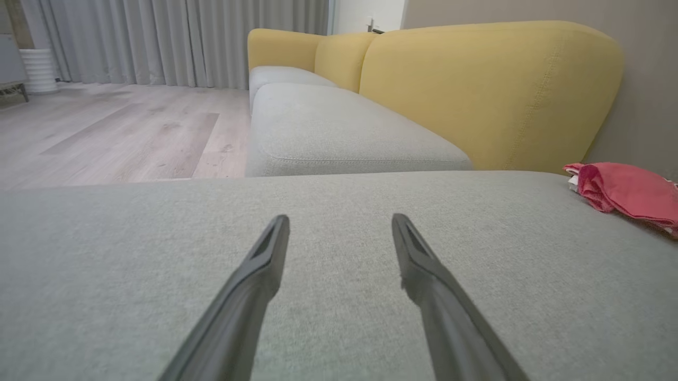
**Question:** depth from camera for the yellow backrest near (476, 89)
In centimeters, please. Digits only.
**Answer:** 71.2

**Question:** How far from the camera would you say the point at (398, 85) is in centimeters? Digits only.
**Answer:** 110.2

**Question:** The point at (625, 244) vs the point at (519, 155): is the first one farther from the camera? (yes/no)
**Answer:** no

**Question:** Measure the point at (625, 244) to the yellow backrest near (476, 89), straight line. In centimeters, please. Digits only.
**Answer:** 57.0

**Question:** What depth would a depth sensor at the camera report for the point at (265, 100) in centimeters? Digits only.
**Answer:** 95.1

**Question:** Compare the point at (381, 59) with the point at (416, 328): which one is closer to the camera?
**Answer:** point at (416, 328)

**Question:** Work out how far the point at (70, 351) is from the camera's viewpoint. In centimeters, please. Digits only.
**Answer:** 12.6

